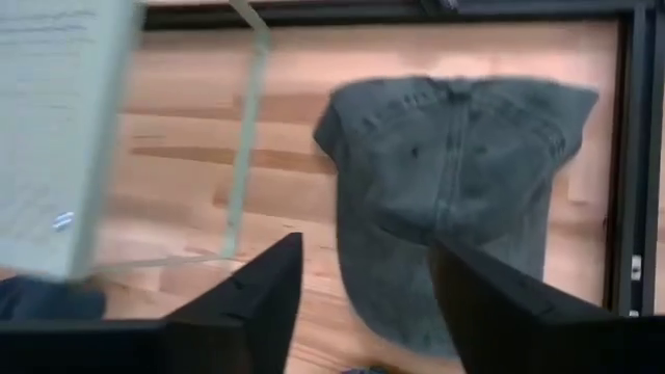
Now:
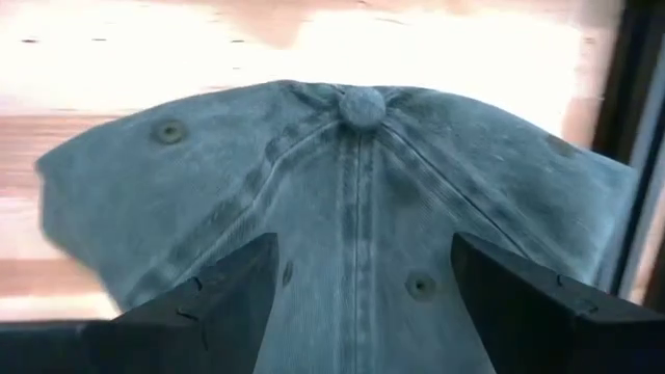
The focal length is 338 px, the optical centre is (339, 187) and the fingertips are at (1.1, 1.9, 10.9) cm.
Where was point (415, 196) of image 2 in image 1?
[481, 116]
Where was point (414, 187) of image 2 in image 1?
[482, 112]
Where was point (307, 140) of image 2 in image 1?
[432, 100]
